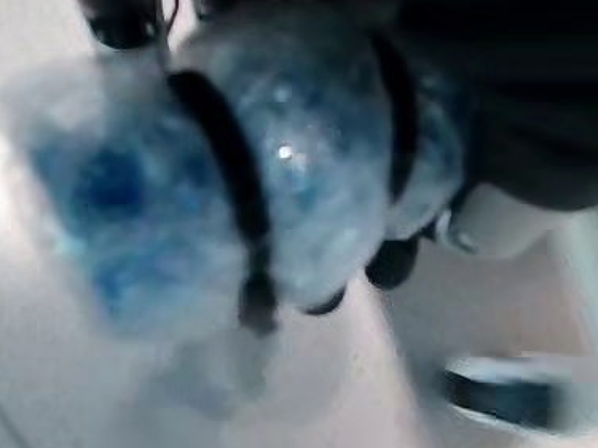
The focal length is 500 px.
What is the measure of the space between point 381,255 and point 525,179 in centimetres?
5.3

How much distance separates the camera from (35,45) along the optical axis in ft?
1.52

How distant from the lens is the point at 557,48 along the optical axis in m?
0.06

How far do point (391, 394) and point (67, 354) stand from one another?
1.079 feet

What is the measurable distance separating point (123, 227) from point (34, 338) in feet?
1.30

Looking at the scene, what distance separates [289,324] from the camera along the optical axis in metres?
0.49

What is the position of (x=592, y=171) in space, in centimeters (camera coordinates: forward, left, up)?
(7.9, -4.5, 0.8)

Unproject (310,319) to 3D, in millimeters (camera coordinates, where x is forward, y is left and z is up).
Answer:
(505, -11, -99)

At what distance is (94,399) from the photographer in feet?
1.36

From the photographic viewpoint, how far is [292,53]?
7.7cm

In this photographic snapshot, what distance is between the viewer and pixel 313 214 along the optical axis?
0.08 m

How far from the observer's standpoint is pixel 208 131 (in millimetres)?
72

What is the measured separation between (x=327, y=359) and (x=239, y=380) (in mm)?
97

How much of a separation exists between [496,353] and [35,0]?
594 mm

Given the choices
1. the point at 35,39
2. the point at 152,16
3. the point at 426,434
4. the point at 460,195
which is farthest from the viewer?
the point at 426,434

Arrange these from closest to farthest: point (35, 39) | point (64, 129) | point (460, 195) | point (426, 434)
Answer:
point (64, 129) → point (460, 195) → point (35, 39) → point (426, 434)

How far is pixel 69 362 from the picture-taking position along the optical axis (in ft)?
1.35

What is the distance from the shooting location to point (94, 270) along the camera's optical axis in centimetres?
7.3

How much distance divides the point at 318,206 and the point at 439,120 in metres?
0.03

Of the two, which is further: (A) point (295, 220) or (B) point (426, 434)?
(B) point (426, 434)

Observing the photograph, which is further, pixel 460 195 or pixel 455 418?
pixel 455 418

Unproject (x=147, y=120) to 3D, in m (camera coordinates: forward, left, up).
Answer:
(0.072, 0.021, 0.014)

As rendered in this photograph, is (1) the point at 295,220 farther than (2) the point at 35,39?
No
